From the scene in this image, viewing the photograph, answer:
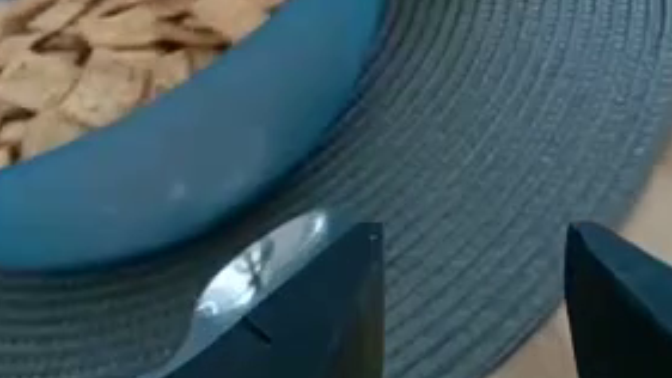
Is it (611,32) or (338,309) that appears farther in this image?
(611,32)

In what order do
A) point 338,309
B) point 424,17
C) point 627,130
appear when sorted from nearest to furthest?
point 338,309 → point 627,130 → point 424,17

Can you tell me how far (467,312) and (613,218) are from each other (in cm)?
4.2

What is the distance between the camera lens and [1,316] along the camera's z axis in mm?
226

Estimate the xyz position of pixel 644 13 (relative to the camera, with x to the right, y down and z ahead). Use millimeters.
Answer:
(94, -53, 224)

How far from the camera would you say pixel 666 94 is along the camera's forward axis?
0.203 metres

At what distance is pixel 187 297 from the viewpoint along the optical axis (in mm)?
210

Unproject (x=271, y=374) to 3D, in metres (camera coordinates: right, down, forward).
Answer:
(-0.005, 0.015, 0.066)

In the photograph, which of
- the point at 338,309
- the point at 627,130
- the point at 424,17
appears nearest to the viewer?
the point at 338,309

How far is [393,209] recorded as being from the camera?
207 mm

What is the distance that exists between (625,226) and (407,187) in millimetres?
58

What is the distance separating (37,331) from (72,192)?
6.3cm

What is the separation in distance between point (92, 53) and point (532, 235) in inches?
5.03

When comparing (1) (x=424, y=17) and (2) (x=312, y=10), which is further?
(1) (x=424, y=17)

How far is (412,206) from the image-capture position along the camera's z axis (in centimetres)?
20.6

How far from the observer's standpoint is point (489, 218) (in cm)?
19.6

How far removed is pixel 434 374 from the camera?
0.569 ft

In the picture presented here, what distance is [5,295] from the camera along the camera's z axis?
0.757 ft

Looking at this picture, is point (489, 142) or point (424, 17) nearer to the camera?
point (489, 142)

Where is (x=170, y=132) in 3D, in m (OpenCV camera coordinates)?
(-0.035, -0.012, 0.171)

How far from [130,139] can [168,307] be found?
0.192 feet

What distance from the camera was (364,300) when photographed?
8.4 cm

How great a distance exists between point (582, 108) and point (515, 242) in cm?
4.7
